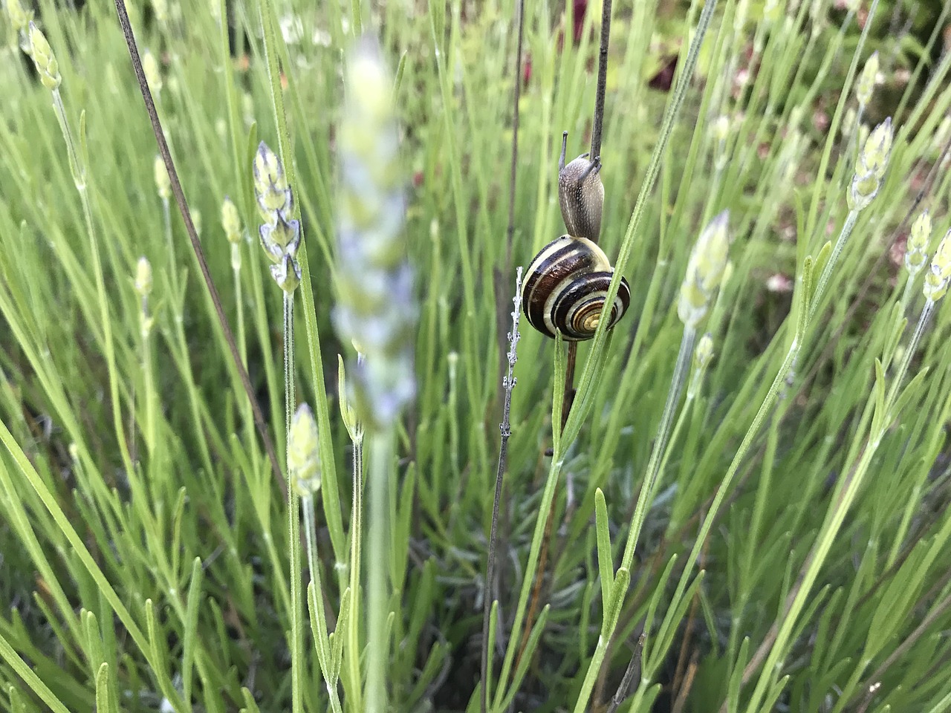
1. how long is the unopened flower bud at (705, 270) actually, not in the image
2.0 cm
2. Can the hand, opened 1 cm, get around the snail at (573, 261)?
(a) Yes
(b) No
(b) No
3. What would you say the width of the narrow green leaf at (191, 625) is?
0.3 cm
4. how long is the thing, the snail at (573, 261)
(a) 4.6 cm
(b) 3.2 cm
(a) 4.6 cm
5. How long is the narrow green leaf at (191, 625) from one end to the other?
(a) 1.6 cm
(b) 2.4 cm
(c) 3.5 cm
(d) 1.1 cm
(c) 3.5 cm
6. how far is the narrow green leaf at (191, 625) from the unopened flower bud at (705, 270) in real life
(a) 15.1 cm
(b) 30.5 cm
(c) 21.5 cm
(a) 15.1 cm
